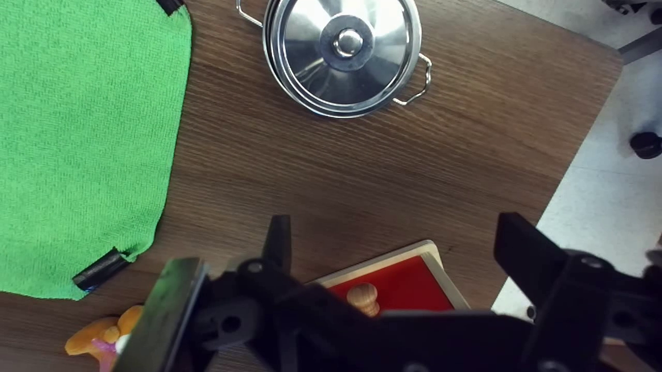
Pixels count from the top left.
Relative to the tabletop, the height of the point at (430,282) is 54 mm.
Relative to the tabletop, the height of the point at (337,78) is 36 mm.
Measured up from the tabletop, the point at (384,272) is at 17 mm.
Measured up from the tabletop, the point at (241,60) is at 0 mm.
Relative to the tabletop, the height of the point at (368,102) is 36 mm.
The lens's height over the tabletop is 300 mm.
